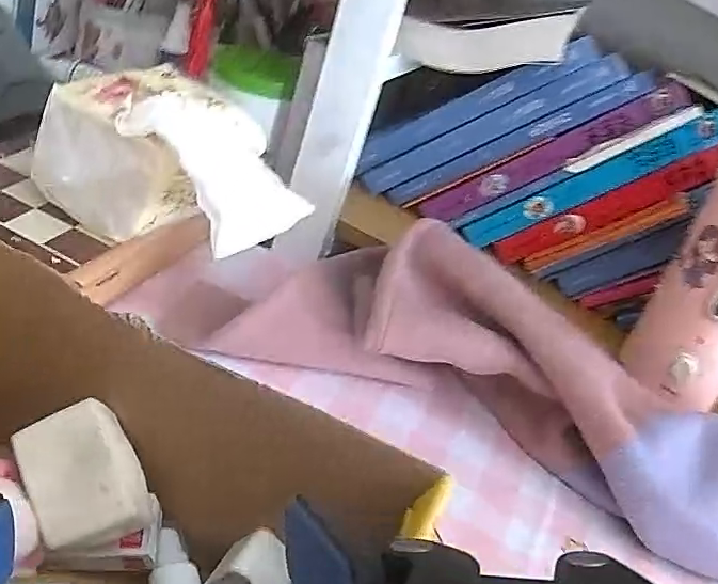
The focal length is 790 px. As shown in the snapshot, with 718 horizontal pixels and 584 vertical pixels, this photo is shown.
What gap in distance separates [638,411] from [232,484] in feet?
0.93

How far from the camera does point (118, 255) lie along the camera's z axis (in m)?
0.47

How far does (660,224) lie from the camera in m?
0.59

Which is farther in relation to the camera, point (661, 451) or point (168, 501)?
point (661, 451)

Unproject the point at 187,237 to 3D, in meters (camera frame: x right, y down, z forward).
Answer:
(-0.122, -0.039, 0.557)

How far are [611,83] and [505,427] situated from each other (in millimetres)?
268

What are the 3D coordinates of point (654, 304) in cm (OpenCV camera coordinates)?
(22.1, 0.8, 56.1)

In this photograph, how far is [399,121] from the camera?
2.138 feet

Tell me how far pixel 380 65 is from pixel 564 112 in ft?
0.51

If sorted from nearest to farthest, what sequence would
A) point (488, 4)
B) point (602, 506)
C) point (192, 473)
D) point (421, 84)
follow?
point (192, 473) < point (602, 506) < point (421, 84) < point (488, 4)

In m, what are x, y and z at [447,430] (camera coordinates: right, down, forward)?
(0.060, 0.089, 0.513)

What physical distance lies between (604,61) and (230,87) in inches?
12.39

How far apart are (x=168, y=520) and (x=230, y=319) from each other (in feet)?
0.67

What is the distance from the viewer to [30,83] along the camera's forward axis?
2.032 feet

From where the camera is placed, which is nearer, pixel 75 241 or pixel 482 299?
pixel 75 241

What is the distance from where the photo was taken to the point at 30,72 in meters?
0.62

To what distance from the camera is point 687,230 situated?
1.902 ft

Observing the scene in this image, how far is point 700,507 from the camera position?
459 mm

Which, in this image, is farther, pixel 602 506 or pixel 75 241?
pixel 602 506

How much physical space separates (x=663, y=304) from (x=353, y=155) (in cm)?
25.2

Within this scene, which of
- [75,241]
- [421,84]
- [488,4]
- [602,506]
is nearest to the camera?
[75,241]

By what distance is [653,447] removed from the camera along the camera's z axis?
46.4 centimetres

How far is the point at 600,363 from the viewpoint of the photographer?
49.9cm
